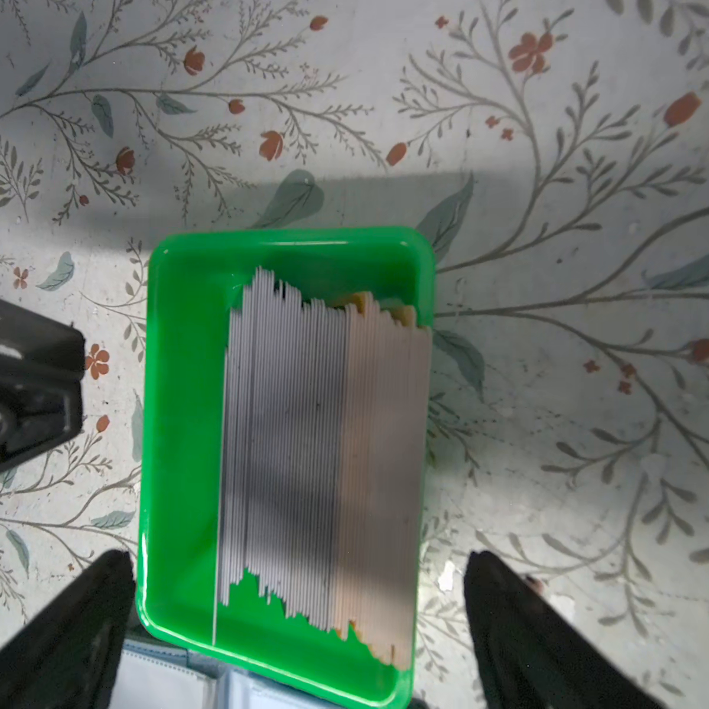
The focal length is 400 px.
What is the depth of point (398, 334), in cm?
10.4
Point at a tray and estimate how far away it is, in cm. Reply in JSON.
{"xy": [182, 400], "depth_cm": 14.6}
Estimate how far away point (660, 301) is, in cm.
12.3
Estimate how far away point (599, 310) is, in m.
0.128
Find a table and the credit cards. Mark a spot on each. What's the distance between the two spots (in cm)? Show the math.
Table: pixel (612, 461), depth ≈ 12.8 cm
Credit cards: pixel (293, 441), depth ≈ 11.4 cm
Difference across the image ≈ 10.3 cm
Depth difference = 12.8 - 11.4 = 1.4 cm
Distance = √(difference across the image² + depth difference²) = √(10.3² + 1.4²) = 10.4 cm
